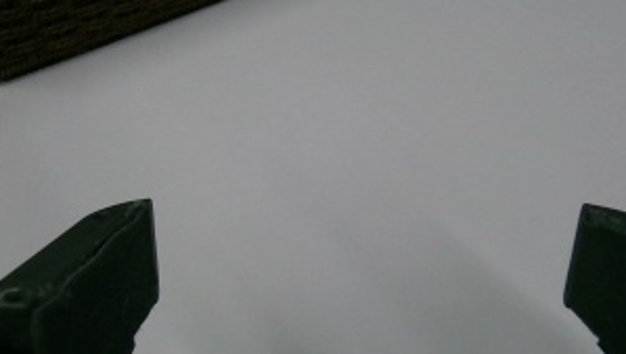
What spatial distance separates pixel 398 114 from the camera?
285 mm

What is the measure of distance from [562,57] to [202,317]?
0.29 metres

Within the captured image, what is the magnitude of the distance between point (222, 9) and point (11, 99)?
17.9 centimetres

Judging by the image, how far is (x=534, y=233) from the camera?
21.6cm

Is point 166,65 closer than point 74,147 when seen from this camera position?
No

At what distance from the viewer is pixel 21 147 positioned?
28.9 centimetres

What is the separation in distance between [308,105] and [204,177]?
8.4cm

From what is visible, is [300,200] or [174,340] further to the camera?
[300,200]

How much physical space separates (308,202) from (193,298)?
7.5 centimetres

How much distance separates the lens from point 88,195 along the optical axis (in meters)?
0.26

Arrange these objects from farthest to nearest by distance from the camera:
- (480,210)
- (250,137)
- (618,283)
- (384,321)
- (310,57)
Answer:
(310,57) > (250,137) > (480,210) > (384,321) > (618,283)

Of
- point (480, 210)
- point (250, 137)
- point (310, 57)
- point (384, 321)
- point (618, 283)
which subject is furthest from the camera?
point (310, 57)

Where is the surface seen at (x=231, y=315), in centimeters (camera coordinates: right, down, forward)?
(-3.6, 6.1, 19.9)

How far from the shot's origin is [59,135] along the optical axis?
11.63 inches

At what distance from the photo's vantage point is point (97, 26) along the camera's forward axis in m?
0.35

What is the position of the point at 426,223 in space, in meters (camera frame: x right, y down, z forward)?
(0.056, 0.023, 0.225)

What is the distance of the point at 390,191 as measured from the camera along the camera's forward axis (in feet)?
0.79

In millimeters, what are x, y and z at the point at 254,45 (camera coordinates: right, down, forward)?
(-45, -102, 355)

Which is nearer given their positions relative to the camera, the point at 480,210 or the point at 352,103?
the point at 480,210

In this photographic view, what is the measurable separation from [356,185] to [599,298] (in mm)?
168

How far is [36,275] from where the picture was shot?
0.06 m

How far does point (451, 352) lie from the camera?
180mm

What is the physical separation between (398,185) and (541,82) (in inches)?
5.23
